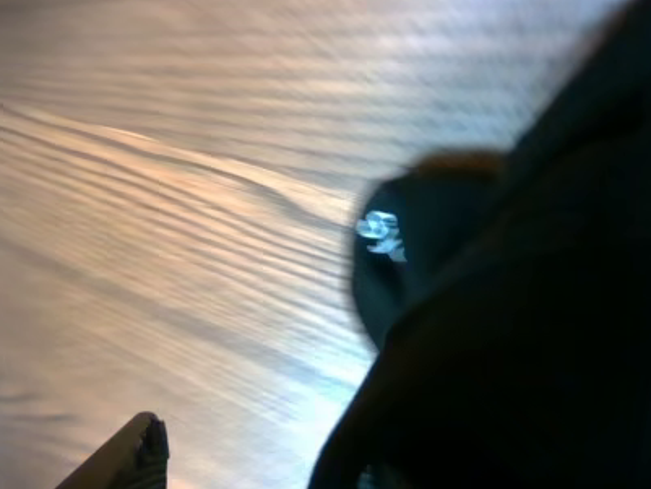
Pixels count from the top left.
Tell me how far into the scene the spot at <258, 91> sits, measured from the camera.
1: 27.1 cm
2: 9.9 cm
3: 13.8 cm
4: 19.4 cm
4
Please compute the straight-line distance between the spot at <359, 325> and the spot at <508, 17>.
1: 6.0 cm
2: 3.2 cm
3: 11.3 cm
4: 1.7 cm
3
Can you measure the spot at <138, 106> to the spot at <349, 138>?
1: 9.3 cm
2: 5.8 cm
3: 23.9 cm
4: 14.9 cm
1
From the camera, how far is the spot at <138, 106>?
1: 38.9 cm
2: 21.4 cm
2
how much deeper in the frame is the spot at <169, 473> than the spot at <210, 194>
1: 8.0 cm
2: 5.0 cm
2
The spot at <508, 17> or the spot at <359, 325>, which one's closer?
1: the spot at <508, 17>
2: the spot at <359, 325>
1
The spot at <210, 194> to the spot at <258, 91>, how far?
1: 3.1 cm
2: 4.6 cm
3: 6.7 cm
4: 2.1 cm
2
What distance is the spot at <349, 138> from the camera at?
1: 18.6 cm
2: 61.7 cm
3: 33.9 cm
1
